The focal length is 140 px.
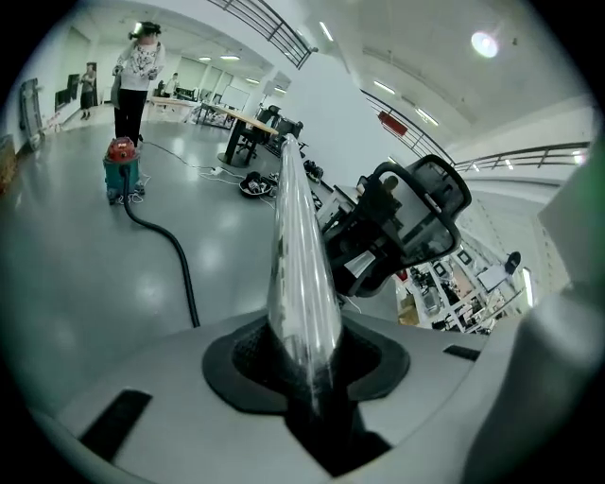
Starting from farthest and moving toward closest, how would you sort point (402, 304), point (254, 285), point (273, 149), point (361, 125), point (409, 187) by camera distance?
1. point (273, 149)
2. point (361, 125)
3. point (402, 304)
4. point (254, 285)
5. point (409, 187)

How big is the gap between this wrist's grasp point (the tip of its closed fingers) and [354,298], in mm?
1689

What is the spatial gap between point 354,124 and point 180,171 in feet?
13.760

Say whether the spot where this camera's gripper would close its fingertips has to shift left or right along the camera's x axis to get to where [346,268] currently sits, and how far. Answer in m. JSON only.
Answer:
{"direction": "right", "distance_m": 0.242}

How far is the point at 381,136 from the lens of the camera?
311.7cm

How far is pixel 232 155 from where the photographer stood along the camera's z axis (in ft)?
6.559

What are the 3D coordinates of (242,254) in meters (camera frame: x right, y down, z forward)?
(-0.492, 0.131, 1.129)

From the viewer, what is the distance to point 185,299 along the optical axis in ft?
2.218

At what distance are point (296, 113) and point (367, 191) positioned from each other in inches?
183.70

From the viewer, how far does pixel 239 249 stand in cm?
115.1

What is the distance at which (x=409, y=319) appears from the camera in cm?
158.4

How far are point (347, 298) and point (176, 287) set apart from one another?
1539 mm

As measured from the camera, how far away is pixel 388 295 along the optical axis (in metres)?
2.028

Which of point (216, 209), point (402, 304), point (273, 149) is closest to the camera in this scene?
point (216, 209)

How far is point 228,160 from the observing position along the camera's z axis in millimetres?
2020

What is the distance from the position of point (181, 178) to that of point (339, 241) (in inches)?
70.80

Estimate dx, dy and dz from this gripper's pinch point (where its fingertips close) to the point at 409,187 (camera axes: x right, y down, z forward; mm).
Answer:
(448, -271, 395)

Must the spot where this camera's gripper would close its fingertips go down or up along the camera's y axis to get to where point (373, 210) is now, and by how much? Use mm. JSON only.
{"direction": "up", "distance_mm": 197}

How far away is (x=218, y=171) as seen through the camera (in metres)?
1.726

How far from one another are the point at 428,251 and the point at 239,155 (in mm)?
3251

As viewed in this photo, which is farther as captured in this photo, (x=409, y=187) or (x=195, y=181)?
(x=195, y=181)

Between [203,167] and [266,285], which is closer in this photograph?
[266,285]

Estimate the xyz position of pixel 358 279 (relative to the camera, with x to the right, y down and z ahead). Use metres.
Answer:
(0.319, 0.229, 0.762)

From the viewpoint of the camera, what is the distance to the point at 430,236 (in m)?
0.527

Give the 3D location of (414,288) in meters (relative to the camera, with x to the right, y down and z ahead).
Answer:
(1.936, 0.862, 2.026)

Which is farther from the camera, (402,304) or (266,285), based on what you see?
(402,304)

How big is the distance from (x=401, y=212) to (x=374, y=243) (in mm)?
213
